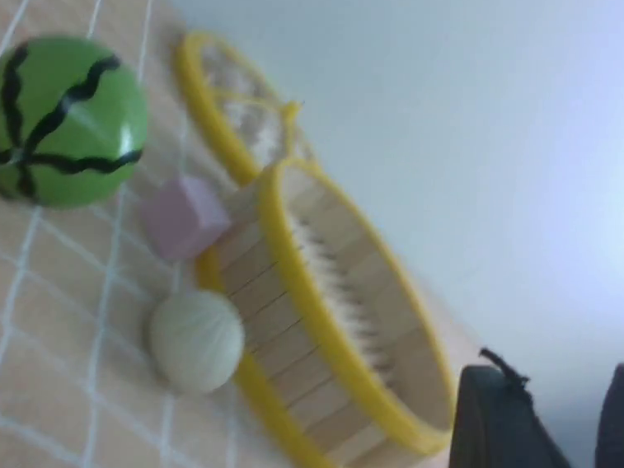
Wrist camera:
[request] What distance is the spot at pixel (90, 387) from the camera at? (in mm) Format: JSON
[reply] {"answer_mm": 312}
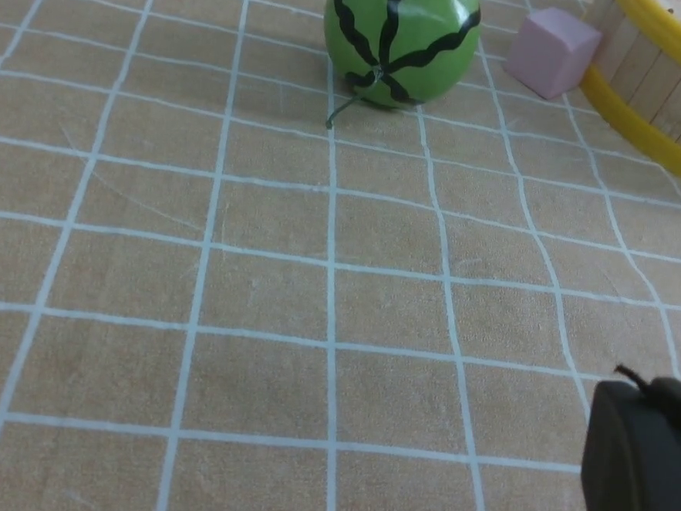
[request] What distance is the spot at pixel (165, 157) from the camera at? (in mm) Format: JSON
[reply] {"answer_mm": 289}
